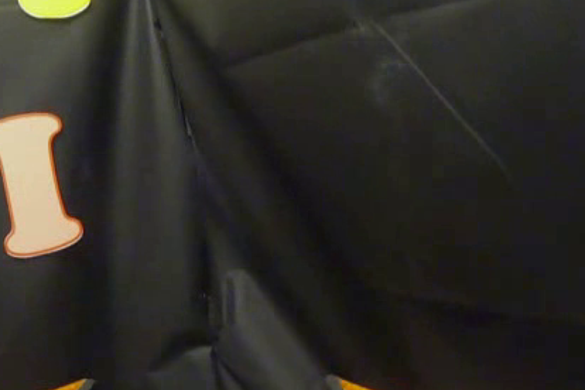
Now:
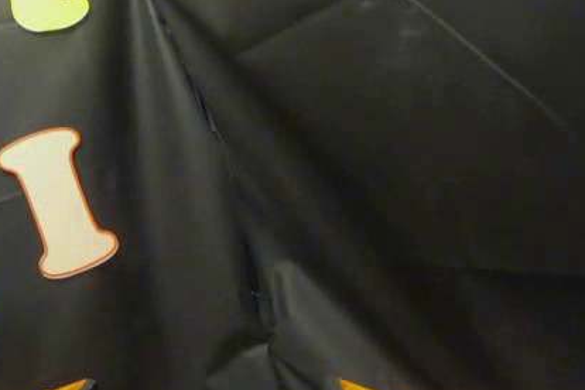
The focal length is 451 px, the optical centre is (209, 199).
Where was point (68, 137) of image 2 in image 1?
[50, 124]
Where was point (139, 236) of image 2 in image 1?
[103, 227]
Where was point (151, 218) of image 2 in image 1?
[118, 212]
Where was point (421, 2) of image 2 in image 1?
[404, 46]
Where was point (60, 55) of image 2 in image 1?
[55, 43]
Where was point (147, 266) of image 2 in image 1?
[107, 257]
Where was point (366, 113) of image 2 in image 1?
[335, 140]
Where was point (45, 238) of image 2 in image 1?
[14, 217]
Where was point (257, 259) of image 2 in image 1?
[213, 264]
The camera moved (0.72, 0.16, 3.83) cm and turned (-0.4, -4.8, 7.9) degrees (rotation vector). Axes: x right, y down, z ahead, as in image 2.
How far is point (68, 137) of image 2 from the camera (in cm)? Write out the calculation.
Same point in image 1: (50, 124)
Lens distortion: too large to triangulate
Depth ≈ 81.8 cm
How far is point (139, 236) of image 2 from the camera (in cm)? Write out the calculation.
Same point in image 1: (103, 227)
Lens distortion: small
Without the rotation = (103, 227) rotated by (0.4, 4.8, -7.9) degrees = (147, 235)
Shift in x = 147 - 139 = 8 px, too small to triangulate
Depth ≈ 87.4 cm
